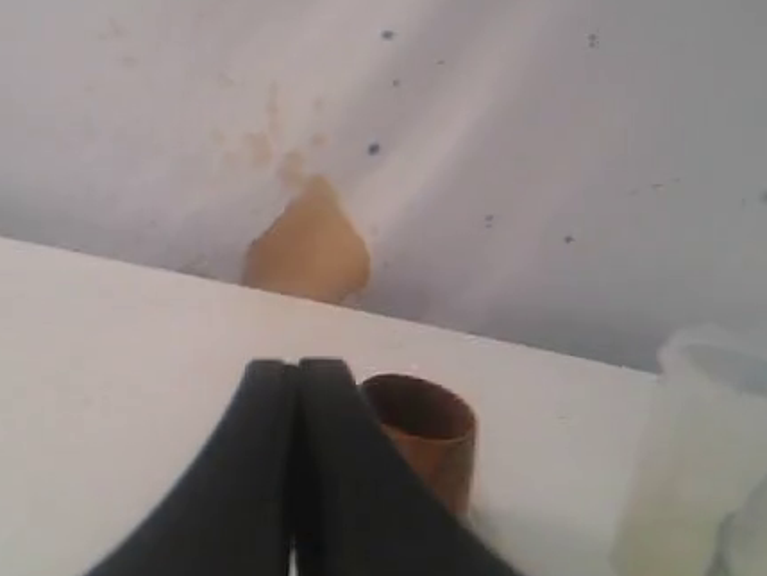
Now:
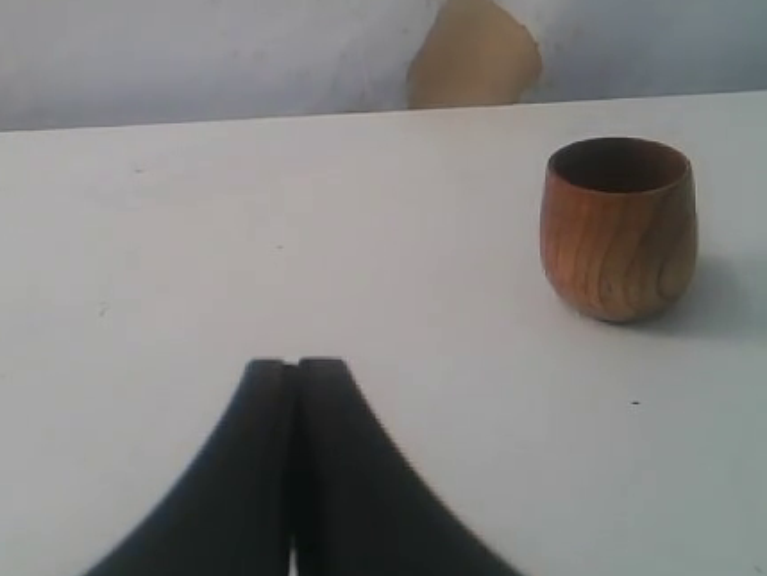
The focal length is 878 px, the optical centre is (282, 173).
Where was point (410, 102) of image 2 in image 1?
[243, 277]
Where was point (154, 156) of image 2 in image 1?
out of view
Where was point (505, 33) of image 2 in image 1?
[343, 239]
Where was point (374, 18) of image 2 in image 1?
[230, 194]
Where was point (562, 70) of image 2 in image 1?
[384, 285]
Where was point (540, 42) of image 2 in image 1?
[372, 255]
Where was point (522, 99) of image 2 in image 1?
[345, 302]
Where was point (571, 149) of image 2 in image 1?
[380, 380]
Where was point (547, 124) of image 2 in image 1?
[364, 334]
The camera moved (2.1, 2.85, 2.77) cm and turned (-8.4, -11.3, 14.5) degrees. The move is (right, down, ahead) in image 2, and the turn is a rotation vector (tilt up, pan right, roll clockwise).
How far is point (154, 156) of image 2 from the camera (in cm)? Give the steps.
Same point in image 1: out of view, so can't triangulate
Depth: about 72.8 cm
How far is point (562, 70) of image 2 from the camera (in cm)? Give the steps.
Same point in image 1: (384, 285)
Lens distortion: small
Corrected for the turn = (384, 285) rotated by (8.4, 11.3, -14.5) degrees = (573, 106)
Parallax in y = 106 - 70 = 36 px
Pixels from centre = 106 - 173 = -67 px
Depth = (focal length * move down - pixels from centre * move ahead) / parallax = (878 * 2.85 - (-67) * 2.77) / 36 = (2502.3 - (-185.59)) / 36 = 2687.89 / 36 = 74.7 cm
